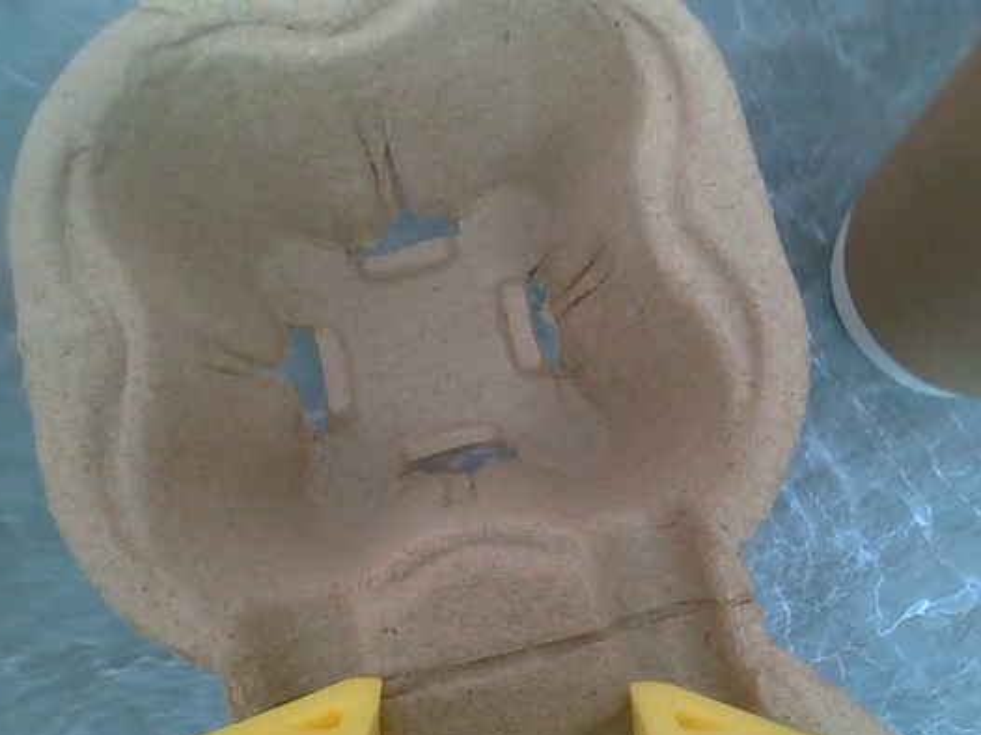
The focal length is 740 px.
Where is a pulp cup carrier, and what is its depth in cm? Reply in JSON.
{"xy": [452, 355], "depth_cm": 14.0}
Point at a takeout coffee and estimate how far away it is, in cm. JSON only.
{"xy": [965, 224], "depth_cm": 12.3}
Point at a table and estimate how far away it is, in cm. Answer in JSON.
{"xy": [955, 579], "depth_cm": 17.5}
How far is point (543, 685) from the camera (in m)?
0.09
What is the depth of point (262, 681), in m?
0.10
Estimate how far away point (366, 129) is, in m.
0.12
